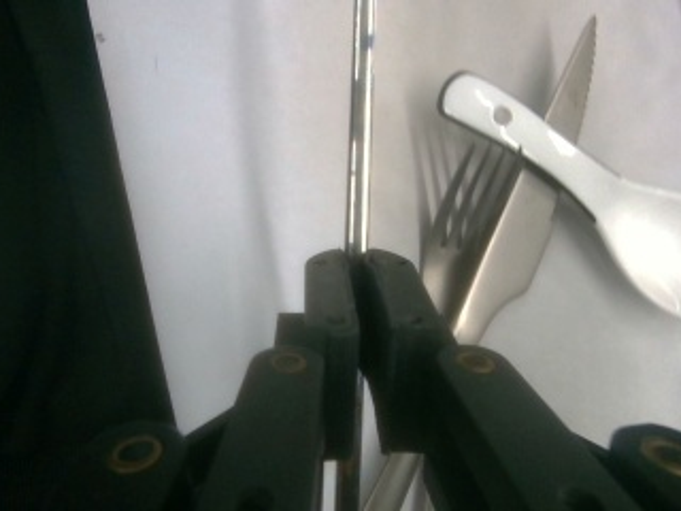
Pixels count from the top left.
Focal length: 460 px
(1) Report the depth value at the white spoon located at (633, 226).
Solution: 17.2 cm
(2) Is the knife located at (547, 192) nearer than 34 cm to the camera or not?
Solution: Yes
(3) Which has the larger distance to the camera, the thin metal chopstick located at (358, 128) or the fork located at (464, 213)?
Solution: The fork
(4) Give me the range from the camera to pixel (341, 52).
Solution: 16.5 cm
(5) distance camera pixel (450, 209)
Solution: 16.8 cm
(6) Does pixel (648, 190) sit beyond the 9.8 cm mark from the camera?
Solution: Yes
